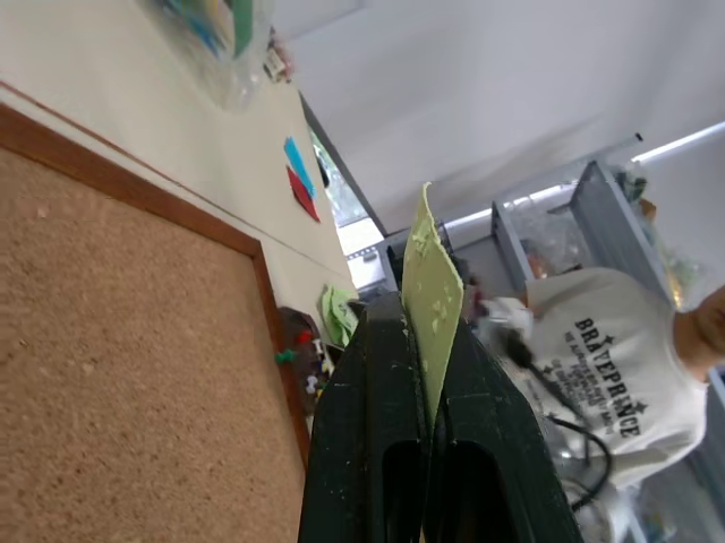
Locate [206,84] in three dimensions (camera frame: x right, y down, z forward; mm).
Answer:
(-128, -158, 369)

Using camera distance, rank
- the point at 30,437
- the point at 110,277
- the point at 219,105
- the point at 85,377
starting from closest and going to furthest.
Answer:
1. the point at 30,437
2. the point at 85,377
3. the point at 110,277
4. the point at 219,105

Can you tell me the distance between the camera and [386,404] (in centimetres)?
6.3

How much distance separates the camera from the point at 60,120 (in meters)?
0.20

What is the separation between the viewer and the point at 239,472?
22.6 centimetres

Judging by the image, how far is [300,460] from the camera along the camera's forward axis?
0.30 meters

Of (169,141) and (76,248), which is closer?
(76,248)

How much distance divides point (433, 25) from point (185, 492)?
955 millimetres

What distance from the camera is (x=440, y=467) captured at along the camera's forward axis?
6.0 centimetres

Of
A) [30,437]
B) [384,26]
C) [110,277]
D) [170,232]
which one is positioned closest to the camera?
[30,437]

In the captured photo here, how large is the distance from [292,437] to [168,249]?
0.15m

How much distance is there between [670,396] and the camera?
889 millimetres

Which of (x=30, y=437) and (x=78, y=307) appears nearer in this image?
(x=30, y=437)

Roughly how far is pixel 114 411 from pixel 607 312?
968 millimetres

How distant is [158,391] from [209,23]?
0.956ft

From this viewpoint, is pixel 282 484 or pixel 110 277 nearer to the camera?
pixel 110 277

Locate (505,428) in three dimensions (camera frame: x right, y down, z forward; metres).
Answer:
(0.020, 0.021, 0.061)

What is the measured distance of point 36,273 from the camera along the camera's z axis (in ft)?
0.50

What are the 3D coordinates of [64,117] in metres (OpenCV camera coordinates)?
(-0.134, -0.071, 0.199)

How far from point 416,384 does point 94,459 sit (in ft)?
0.45

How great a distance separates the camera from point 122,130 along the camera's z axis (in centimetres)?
24.2

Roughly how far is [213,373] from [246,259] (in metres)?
0.11

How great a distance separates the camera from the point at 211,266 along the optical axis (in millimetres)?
274
